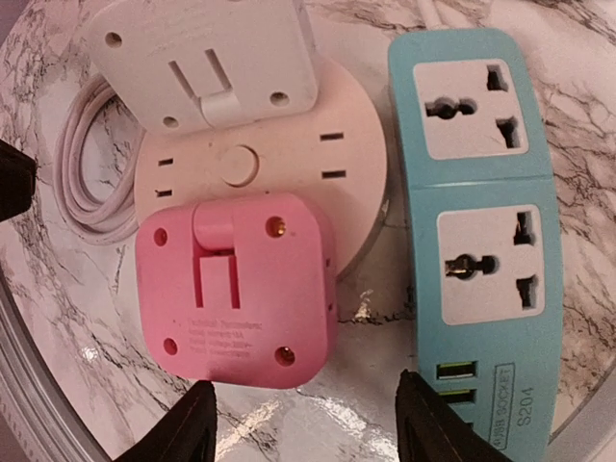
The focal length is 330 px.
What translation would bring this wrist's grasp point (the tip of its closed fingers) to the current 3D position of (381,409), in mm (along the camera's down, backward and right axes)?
(23, -27, 32)

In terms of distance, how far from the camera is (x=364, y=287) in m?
0.13

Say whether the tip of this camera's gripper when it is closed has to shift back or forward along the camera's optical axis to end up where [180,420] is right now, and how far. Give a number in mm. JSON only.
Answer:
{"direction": "back", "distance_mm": 25}

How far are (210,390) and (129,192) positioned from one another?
113 millimetres

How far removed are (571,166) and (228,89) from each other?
0.445 ft

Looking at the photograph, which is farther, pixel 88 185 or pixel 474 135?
pixel 88 185

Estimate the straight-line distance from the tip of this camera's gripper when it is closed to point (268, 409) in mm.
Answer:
52

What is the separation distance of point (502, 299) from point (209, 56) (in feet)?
0.36

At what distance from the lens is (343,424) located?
0.12 m

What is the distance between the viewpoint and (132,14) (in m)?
0.07

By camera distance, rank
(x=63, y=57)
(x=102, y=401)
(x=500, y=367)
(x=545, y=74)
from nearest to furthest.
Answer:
(x=500, y=367) < (x=545, y=74) < (x=102, y=401) < (x=63, y=57)

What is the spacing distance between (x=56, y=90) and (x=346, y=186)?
24.9 cm

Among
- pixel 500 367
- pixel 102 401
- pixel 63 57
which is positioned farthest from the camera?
pixel 63 57

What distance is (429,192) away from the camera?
3.67 inches

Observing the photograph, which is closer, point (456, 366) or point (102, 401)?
point (456, 366)

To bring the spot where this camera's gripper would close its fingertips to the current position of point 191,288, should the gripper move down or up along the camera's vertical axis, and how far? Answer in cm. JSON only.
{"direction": "up", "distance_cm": 3.4}

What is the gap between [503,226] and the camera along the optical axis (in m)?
0.09

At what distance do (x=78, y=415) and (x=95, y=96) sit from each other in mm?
217

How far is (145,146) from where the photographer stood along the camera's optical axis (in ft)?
0.41

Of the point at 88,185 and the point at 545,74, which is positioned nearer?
the point at 545,74

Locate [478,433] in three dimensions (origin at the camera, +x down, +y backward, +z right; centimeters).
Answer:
(6.6, -8.2, 5.8)

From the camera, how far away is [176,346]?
10.0 cm

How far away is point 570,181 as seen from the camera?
0.342 ft

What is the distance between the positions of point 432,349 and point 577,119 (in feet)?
0.38

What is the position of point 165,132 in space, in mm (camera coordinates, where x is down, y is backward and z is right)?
(-34, -108, -48)

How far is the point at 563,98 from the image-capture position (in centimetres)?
10.6

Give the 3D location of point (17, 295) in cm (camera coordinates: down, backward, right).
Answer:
(5.4, -19.8, -22.9)
